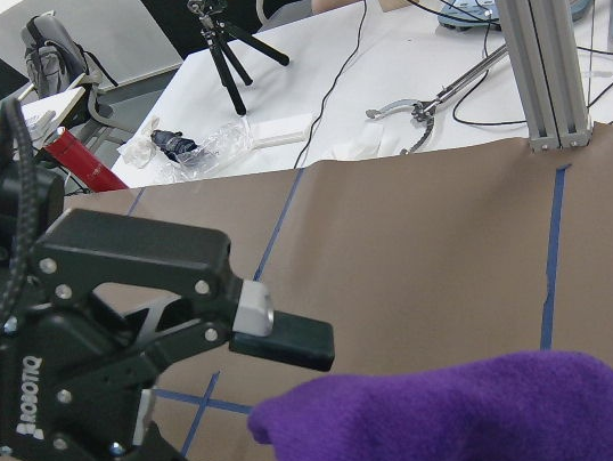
Input: Estimate the distance from the camera to the surface at (354, 284).
Output: 67.8 centimeters
Input: From the camera, how far is the surface at (186, 442)?
Output: 66.0 centimeters
Input: How do the surface at (248, 225) and the surface at (15, 383) compare, which is closer to the camera?
Output: the surface at (15, 383)
Input: camera to the surface at (417, 386) distance pls
Output: 18.5 centimeters
